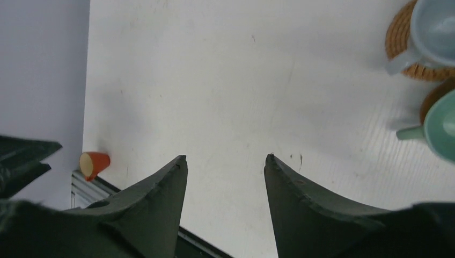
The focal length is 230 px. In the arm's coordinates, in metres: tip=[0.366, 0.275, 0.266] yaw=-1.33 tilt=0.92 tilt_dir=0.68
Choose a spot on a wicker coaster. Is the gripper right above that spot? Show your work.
Wicker coaster: at (417, 72)
Spot straight below the gripper: (304, 131)
Gap right in the picture ≈ 0.135 m
Gap up in the picture ≈ 0.078 m
Picture right, in the arm's axes = (cos(yaw), sin(yaw)) = (cos(-1.33), sin(-1.33)) = (0.238, -0.971)
Picture up, in the arm's axes = (-sin(yaw), cos(yaw)) = (0.971, 0.238)
Move = gap right × picture right + gap up × picture up = 0.135 × (0.238, -0.971) + 0.078 × (0.971, 0.238) = (0.108, -0.113) m
Target = tip + move = (0.366, 0.275) + (0.108, -0.113) = (0.474, 0.162) m
Distance to move = √(0.108² + (-0.113)²) = 0.156 m
Lined up (within 0.02 m)? 0.156 ≥ 0.02, so no
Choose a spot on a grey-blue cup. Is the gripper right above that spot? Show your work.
Grey-blue cup: at (430, 51)
Spot straight below the gripper: (304, 131)
Gap right in the picture ≈ 0.127 m
Gap up in the picture ≈ 0.083 m
Picture right, in the arm's axes = (cos(yaw), sin(yaw)) = (cos(-1.33), sin(-1.33)) = (0.238, -0.971)
Picture up, in the arm's axes = (-sin(yaw), cos(yaw)) = (0.971, 0.238)
Move = gap right × picture right + gap up × picture up = 0.127 × (0.238, -0.971) + 0.083 × (0.971, 0.238) = (0.111, -0.104) m
Target = tip + move = (0.366, 0.275) + (0.111, -0.104) = (0.477, 0.171) m
Distance to move = √(0.111² + (-0.104)²) = 0.152 m
Lined up (within 0.02 m)? 0.152 ≥ 0.02, so no
